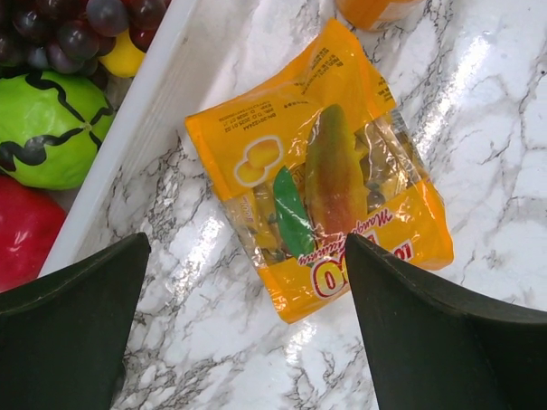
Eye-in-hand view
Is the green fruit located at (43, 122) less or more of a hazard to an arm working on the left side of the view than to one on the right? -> more
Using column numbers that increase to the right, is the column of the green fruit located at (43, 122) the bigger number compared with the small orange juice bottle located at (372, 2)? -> no
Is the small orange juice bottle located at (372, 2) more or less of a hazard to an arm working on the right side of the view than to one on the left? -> more
